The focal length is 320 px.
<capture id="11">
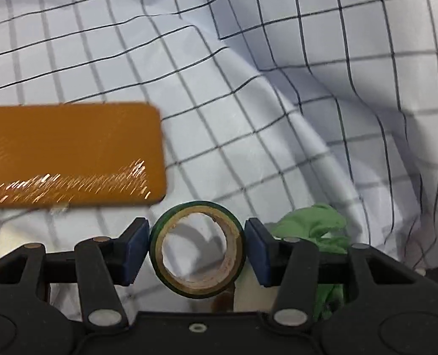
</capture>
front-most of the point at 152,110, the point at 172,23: The point at 152,110
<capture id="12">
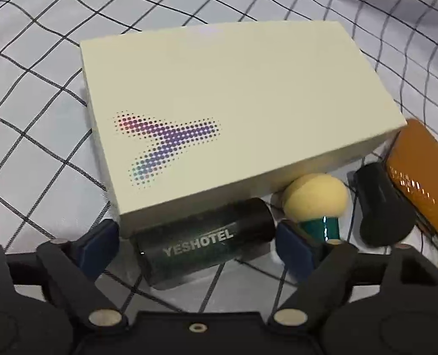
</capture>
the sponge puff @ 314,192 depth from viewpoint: 6 inches
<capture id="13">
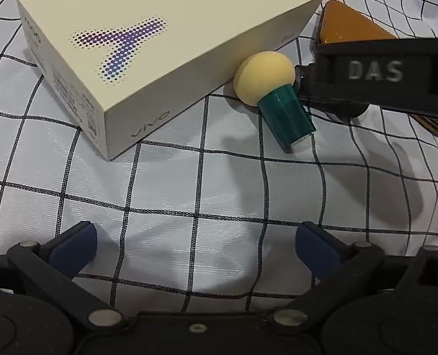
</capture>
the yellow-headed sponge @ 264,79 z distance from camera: 6 inches
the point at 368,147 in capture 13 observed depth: 8 inches
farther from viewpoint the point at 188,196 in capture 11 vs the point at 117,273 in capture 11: The point at 188,196 in capture 11
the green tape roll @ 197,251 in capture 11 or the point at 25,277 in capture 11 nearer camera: The point at 25,277 in capture 11
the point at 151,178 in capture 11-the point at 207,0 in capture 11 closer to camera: The point at 151,178 in capture 11
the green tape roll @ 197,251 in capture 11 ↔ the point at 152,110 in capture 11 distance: 4 inches
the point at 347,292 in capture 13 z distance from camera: 3 inches
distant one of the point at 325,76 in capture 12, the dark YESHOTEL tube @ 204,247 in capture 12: The point at 325,76 in capture 12
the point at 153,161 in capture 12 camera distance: 5 inches
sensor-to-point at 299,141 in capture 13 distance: 7 inches
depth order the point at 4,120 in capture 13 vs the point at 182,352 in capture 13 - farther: The point at 4,120 in capture 13
